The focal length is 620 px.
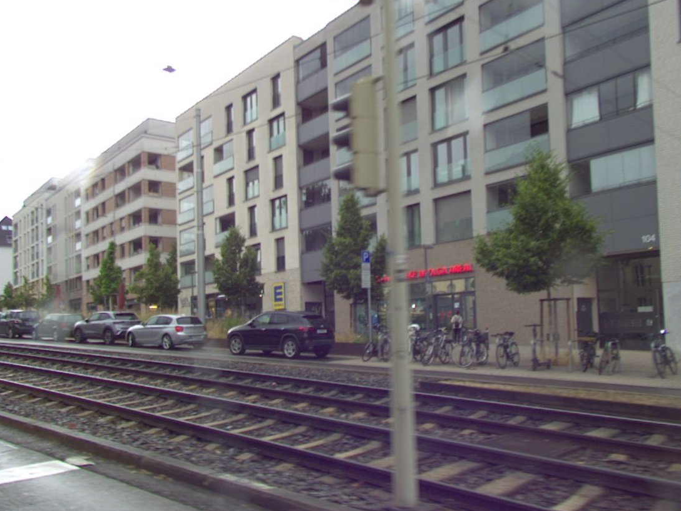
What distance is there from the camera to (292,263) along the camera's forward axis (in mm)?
42462

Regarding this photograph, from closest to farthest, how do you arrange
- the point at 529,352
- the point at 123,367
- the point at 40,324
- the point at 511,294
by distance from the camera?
the point at 123,367 < the point at 529,352 < the point at 511,294 < the point at 40,324

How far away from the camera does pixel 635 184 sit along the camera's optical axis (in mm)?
25001

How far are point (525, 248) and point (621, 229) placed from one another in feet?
28.5

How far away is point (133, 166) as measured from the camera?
65.7 metres

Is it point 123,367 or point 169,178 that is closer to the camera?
point 123,367

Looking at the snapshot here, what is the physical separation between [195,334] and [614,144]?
1847 centimetres

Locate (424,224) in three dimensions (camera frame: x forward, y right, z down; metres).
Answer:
(33.21, 4.37, -1.55)

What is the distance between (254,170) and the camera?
46.7 meters

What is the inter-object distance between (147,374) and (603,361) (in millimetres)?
11591

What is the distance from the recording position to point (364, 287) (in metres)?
25.9

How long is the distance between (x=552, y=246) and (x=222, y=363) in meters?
10.4

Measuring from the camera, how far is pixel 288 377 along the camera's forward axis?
42.5 ft

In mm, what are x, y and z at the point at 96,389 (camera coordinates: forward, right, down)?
(11069, -4458, 2371)

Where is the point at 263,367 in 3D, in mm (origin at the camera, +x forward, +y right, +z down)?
(13738, -1734, 2422)

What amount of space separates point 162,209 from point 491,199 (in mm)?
43422

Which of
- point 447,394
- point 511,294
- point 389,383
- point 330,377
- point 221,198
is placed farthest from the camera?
point 221,198

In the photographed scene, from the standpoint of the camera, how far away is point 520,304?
93.7 feet

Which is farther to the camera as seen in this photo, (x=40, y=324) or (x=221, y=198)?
(x=221, y=198)

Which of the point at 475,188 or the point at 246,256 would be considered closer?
the point at 475,188

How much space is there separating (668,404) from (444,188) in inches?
950

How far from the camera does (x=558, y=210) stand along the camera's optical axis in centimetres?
1963

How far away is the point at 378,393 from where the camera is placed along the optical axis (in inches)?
432
